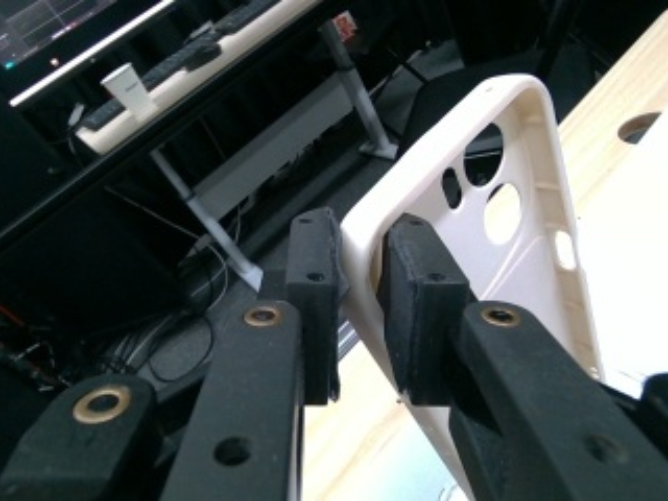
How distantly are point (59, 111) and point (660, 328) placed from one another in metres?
1.487

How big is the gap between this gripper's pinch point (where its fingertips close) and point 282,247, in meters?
1.594

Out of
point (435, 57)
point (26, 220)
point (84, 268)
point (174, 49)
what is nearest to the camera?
point (26, 220)

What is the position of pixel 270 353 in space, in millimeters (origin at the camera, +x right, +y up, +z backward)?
(-9, -15, -66)

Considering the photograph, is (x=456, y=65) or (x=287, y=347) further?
(x=456, y=65)

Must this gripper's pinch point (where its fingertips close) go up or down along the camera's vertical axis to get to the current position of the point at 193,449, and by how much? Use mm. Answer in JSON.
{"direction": "down", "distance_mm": 20}

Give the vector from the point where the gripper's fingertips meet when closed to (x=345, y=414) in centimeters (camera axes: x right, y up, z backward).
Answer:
(0.0, -12.3, -23.2)

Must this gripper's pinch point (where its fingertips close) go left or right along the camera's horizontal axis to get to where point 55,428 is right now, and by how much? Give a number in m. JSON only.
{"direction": "left", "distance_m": 0.043}

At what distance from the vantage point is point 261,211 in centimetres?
196.0

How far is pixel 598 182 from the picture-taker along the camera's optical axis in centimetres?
39.6

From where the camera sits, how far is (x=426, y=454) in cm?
27.7

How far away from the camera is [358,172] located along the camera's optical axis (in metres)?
1.835

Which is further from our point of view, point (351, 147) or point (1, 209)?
point (351, 147)

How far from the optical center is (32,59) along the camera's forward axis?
1135 millimetres

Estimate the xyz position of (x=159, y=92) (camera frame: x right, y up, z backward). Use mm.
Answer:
(-418, 378, -1078)

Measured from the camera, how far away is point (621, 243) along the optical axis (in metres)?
0.320

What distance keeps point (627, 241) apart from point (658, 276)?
0.038 metres

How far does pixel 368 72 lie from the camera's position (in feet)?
7.175

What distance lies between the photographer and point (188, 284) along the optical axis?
1.792 m

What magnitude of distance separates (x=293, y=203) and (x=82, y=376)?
0.997 meters

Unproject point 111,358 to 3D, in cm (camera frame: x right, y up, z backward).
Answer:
(-82.2, -39.8, -165.8)

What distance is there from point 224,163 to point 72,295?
663mm

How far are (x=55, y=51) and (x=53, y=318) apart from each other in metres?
0.864

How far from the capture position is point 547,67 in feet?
2.284

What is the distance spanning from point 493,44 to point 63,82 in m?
1.140

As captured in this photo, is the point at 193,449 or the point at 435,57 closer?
the point at 193,449

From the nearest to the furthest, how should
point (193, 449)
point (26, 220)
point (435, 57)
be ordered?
1. point (193, 449)
2. point (26, 220)
3. point (435, 57)
